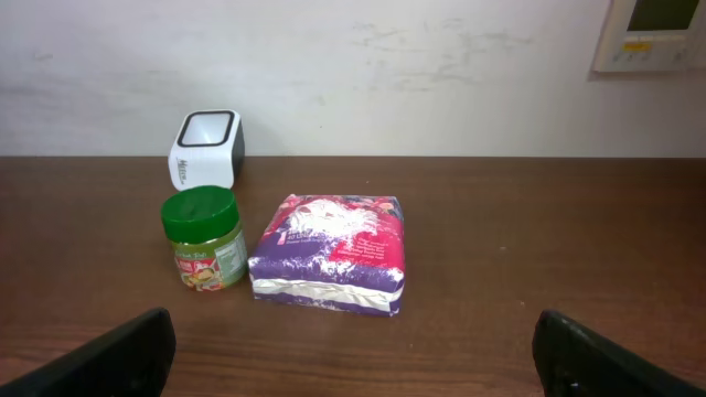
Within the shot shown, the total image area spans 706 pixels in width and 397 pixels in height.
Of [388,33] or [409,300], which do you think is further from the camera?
[388,33]

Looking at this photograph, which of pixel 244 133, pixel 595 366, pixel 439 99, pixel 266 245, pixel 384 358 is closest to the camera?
pixel 595 366

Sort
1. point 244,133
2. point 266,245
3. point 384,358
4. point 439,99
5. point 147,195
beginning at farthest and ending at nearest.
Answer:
point 244,133 > point 439,99 > point 147,195 > point 266,245 > point 384,358

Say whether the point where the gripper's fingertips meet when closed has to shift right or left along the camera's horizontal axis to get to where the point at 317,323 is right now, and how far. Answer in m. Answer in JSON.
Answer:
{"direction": "left", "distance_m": 0.028}

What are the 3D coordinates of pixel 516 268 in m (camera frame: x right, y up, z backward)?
(0.171, -0.073, -0.365)

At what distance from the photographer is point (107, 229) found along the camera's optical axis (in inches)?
17.56

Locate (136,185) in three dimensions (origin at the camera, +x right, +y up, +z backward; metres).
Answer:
(-0.330, 0.017, -0.549)

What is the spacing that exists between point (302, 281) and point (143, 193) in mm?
353

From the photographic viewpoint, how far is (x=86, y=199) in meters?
0.517

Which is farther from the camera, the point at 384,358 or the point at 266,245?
the point at 266,245

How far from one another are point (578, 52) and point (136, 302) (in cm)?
65.6

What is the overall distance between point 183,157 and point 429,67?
388 mm

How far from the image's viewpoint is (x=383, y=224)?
1.089 feet

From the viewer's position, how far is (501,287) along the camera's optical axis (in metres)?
0.343

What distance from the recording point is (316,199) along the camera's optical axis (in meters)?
0.361

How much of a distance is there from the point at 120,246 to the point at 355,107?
0.388 m

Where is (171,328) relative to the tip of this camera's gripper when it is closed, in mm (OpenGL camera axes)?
(-48, -1, -1)

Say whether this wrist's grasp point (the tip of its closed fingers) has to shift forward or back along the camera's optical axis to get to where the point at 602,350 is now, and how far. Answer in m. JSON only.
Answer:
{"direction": "back", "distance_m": 0.024}

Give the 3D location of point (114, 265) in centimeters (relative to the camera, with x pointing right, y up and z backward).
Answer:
(-25.6, -7.4, -38.5)

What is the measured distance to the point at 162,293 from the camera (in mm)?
344

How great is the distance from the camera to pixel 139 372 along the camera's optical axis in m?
0.081

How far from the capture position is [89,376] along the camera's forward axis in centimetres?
6.6

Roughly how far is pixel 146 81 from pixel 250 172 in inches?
9.25

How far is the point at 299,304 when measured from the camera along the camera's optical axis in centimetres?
32.8

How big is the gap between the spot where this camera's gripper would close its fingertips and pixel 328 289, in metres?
0.216

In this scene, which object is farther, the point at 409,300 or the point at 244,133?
the point at 244,133

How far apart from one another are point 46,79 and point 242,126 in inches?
13.79
